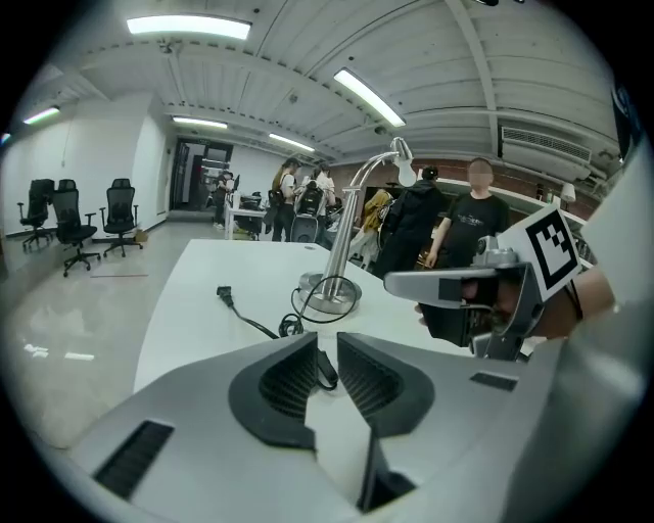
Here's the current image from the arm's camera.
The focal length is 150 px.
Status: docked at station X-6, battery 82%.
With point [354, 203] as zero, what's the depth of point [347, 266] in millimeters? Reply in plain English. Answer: By about 318 millimeters.
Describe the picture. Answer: A fisheye view over a gripper shows a white table with a silver desk lamp and black cord, in a large room with people and office chairs in the background.
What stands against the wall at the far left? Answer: Black office chairs
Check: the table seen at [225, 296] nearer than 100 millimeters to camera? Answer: no
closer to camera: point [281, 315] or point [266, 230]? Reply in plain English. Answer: point [281, 315]
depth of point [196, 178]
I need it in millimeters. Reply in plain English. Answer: Estimated at 3567 millimeters.
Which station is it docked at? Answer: X-6
